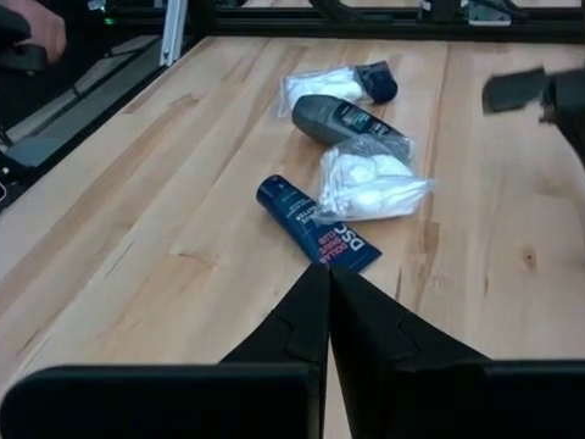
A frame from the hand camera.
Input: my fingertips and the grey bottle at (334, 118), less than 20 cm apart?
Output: No.
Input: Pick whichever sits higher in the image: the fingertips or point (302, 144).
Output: Point (302, 144).
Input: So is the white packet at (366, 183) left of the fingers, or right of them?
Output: Right.
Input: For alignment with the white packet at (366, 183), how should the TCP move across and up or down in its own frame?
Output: Right 4.1 cm and down 2.6 cm.
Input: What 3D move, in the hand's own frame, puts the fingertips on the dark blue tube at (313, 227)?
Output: Right 0.2 cm, down 5.3 cm and forward 17.2 cm.
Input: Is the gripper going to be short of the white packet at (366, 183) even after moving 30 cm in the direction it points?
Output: No.
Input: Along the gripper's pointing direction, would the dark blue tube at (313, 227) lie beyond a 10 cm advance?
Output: Yes.
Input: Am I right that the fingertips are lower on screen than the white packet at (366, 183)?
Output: Yes.
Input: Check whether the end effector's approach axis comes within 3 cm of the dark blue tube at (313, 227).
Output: No.
